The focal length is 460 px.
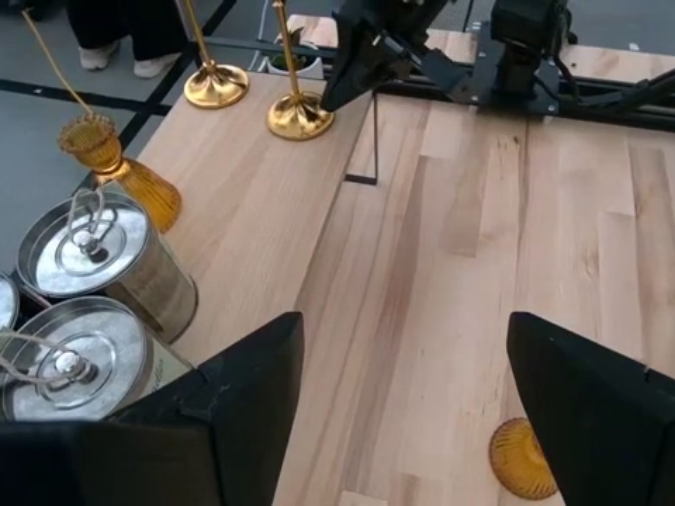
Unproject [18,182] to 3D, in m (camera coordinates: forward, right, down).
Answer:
(1.841, -1.233, -0.275)

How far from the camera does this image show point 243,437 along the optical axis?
2.75 inches

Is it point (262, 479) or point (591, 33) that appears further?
point (591, 33)

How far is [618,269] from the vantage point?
0.498m

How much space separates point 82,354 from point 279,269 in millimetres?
158

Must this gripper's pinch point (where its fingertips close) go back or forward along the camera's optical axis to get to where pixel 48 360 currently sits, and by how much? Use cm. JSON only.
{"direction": "forward", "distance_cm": 11.9}

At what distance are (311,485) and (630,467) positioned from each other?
392 mm

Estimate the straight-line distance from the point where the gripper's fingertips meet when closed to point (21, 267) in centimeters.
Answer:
25.3

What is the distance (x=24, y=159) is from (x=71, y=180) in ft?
0.866

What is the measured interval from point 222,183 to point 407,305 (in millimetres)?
230

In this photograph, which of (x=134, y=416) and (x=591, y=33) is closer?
(x=134, y=416)

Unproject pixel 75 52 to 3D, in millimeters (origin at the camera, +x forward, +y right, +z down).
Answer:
(2309, -1279, -981)

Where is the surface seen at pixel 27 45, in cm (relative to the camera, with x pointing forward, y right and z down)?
(236.3, -153.8, -103.3)

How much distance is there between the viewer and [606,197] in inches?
21.93

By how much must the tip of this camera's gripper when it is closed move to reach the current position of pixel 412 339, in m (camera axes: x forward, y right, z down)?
(0.366, 0.062, 0.071)

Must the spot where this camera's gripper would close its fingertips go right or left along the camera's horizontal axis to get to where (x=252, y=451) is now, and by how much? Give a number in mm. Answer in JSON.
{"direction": "left", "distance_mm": 31}

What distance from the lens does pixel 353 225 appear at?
563 mm

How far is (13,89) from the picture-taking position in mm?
2176

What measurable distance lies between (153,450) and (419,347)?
1.444 feet

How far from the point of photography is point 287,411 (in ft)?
0.302

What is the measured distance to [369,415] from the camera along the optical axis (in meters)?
0.435

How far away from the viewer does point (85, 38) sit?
207.4 cm

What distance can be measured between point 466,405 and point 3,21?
10.177 feet

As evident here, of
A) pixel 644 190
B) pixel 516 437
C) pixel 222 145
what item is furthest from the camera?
pixel 644 190

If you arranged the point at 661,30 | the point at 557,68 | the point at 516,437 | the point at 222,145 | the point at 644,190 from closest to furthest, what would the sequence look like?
the point at 516,437
the point at 222,145
the point at 644,190
the point at 557,68
the point at 661,30

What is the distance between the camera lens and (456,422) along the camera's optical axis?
423mm

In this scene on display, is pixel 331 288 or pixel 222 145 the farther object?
pixel 331 288
